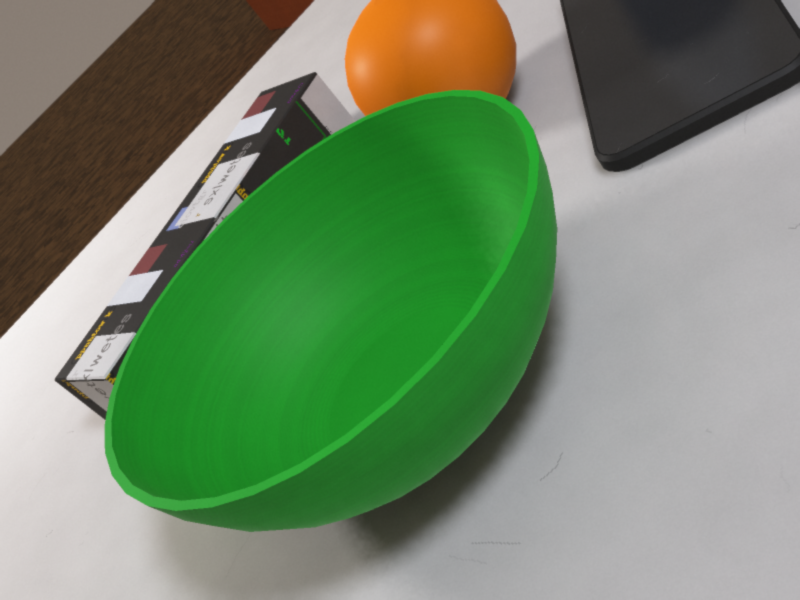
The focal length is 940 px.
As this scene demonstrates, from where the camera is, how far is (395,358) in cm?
33.3

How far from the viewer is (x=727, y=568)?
0.211m

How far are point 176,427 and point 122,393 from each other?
0.070 feet

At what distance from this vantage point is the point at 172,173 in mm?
637

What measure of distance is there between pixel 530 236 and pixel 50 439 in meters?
0.322

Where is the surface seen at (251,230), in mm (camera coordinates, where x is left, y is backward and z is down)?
(57, -360, -27)

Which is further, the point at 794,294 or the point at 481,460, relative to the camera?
the point at 481,460

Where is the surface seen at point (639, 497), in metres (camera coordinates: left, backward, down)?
(-0.060, -0.237, 0.050)

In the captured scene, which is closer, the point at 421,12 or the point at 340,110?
the point at 421,12

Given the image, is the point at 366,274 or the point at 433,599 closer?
the point at 433,599

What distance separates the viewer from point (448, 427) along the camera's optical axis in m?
0.237

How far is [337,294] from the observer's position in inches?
14.24

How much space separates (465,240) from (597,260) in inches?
1.98

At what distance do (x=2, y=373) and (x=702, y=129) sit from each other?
442 mm

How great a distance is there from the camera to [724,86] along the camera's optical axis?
317 millimetres

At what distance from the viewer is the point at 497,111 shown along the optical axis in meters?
0.292

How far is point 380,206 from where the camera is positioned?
35.6cm
